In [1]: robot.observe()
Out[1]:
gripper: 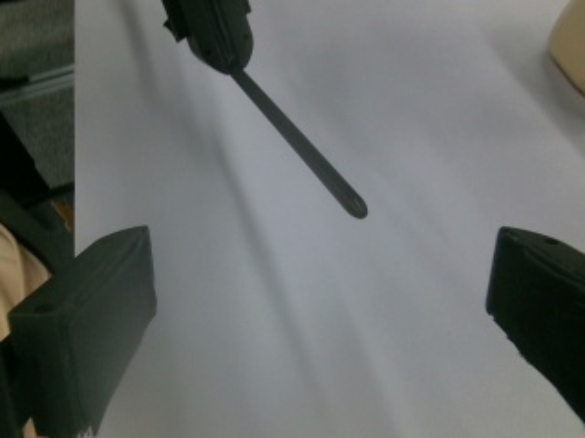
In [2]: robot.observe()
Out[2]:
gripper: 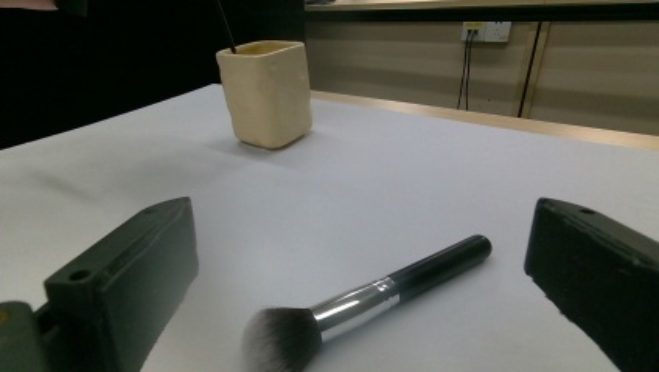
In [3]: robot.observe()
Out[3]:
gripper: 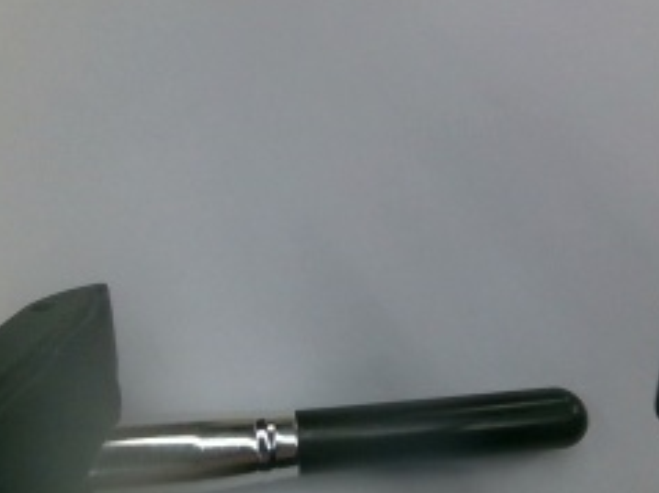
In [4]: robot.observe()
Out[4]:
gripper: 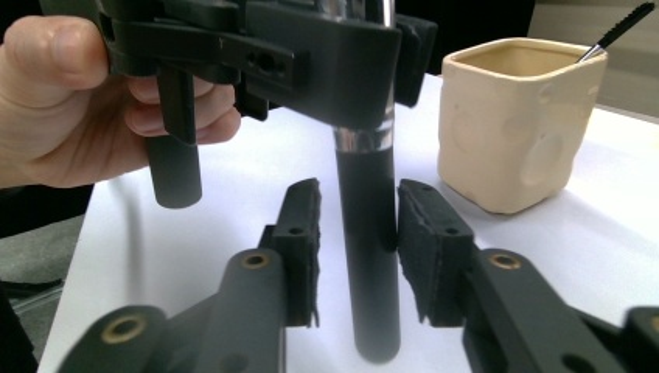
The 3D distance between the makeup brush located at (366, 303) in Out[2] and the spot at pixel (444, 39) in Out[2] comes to 1.430 meters.
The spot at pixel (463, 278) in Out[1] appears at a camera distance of 0.201 meters.
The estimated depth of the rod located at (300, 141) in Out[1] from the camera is 0.130 meters.
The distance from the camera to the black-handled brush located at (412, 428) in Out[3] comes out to 0.153 meters.
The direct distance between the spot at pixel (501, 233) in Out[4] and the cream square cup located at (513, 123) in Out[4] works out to 0.081 meters.
